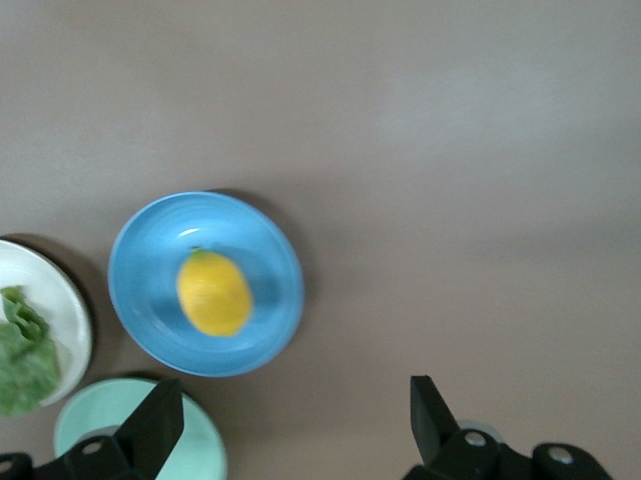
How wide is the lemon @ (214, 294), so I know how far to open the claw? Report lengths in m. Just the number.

0.078

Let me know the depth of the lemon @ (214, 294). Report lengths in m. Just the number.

0.350

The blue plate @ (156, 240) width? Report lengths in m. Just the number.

0.202

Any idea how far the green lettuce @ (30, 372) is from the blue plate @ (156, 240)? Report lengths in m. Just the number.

0.217

